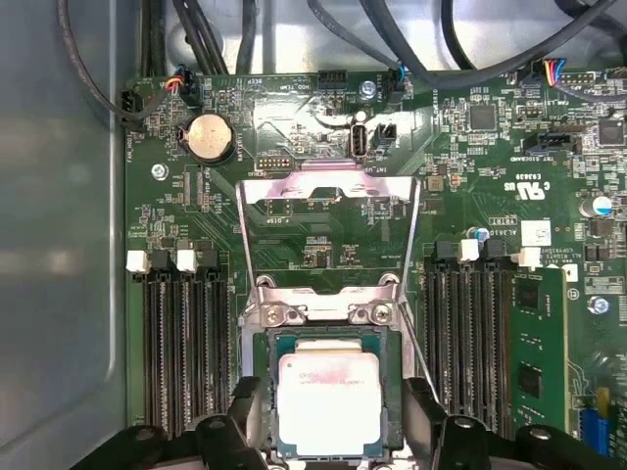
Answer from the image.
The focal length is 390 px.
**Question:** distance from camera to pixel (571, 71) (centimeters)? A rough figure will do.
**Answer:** 18 cm

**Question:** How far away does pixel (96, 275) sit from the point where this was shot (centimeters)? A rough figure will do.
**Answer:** 16 cm

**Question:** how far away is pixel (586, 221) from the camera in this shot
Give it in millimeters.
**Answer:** 173 mm

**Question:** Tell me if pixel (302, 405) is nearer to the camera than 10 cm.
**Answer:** nope

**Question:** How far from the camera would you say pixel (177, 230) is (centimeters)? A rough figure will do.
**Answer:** 17 cm

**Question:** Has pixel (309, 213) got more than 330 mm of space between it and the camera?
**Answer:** nope

